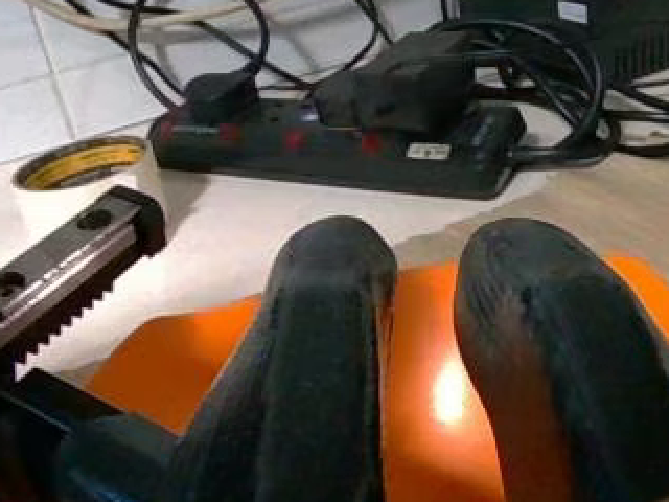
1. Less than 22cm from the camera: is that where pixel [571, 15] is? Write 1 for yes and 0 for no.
0
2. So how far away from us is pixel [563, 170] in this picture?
45.0cm.
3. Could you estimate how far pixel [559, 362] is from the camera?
7.1cm.
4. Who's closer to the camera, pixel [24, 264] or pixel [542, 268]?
Pixel [542, 268].
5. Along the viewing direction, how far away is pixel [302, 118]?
51.9cm.
